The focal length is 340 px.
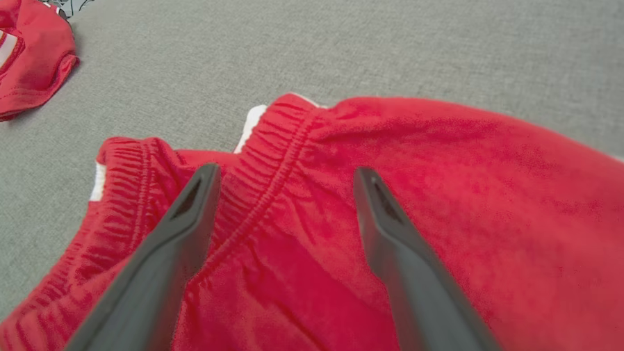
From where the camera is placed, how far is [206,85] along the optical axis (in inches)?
8.77

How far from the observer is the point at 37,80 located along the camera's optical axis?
0.868ft

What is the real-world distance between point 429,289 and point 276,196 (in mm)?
68

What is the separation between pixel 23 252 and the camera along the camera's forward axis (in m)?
0.177

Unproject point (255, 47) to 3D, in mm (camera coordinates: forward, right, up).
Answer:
(237, -40, 92)

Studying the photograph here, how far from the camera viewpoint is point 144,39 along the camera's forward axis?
0.953 feet

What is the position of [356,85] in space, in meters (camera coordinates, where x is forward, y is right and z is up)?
(0.187, 0.024, 0.050)

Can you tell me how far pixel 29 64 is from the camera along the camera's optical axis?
0.853 ft

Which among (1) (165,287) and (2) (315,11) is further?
(2) (315,11)

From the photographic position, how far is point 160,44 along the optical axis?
0.277m

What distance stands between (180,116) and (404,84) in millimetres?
134

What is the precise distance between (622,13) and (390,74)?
127mm

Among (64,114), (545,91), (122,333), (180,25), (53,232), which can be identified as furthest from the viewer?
(180,25)

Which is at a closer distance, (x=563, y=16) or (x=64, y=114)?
(x=563, y=16)

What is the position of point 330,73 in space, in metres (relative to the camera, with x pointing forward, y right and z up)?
(0.200, 0.011, 0.061)

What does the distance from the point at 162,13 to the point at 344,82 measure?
0.778 feet

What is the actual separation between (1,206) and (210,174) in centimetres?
19.9

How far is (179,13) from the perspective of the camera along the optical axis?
0.309 metres

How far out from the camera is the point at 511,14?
199 mm

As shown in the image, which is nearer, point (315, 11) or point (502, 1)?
point (502, 1)

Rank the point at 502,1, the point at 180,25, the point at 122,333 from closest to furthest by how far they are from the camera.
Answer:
the point at 122,333, the point at 502,1, the point at 180,25

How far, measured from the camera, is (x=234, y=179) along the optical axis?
0.417ft

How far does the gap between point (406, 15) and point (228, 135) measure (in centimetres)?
14.0
